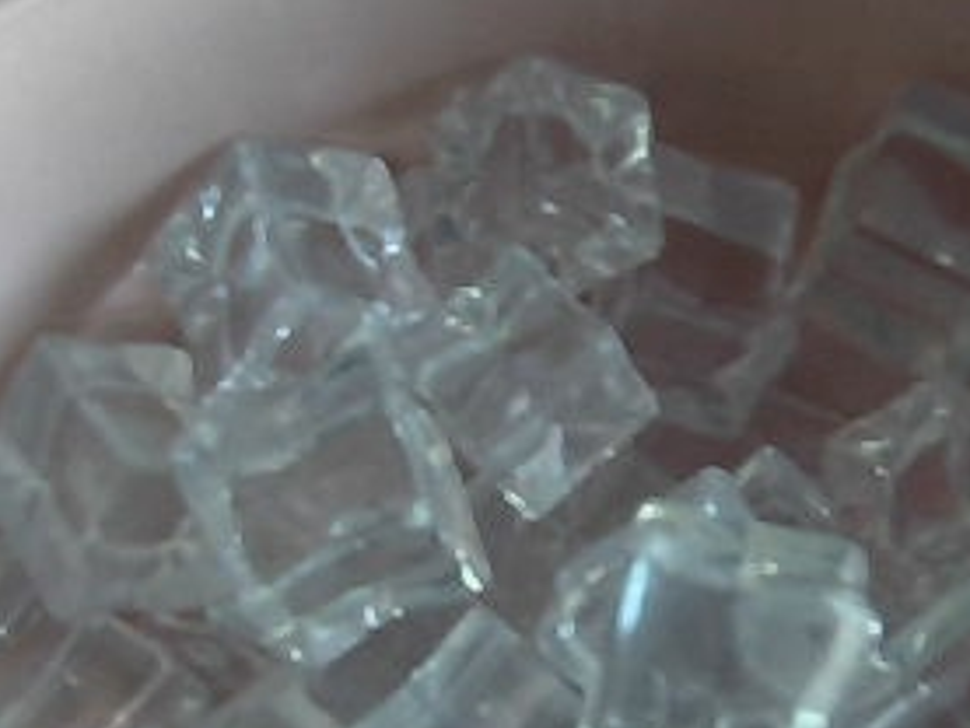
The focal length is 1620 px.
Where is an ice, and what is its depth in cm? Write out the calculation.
Location: (316, 481)
Endpoints: (207, 548), (451, 460)
Size in the image = sqrt((451 - 207)^2 + (548 - 460)^2) = 259 px
Real size: about 2.7 cm
Depth = focal length * real size / size in the image = 1620 * 2.7 / 259 = 16.9 cm
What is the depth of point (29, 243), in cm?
15.7
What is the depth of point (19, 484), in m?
0.17
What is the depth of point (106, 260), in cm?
16.9
